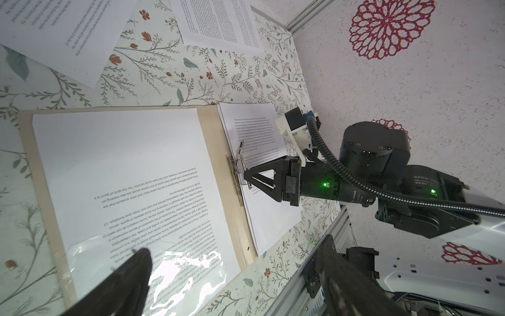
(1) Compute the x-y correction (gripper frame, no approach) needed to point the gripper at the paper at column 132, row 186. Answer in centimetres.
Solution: 14.3 centimetres left, then 5.6 centimetres down.
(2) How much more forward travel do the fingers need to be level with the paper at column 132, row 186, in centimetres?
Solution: 14.2 centimetres.
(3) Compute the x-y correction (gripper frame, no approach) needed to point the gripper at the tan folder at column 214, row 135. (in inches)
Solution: 1.7 inches left, then 1.4 inches down.
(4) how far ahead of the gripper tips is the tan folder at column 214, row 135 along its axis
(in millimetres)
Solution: 274 millimetres.
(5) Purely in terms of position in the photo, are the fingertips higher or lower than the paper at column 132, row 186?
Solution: Lower.
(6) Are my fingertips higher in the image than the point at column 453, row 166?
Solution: No.
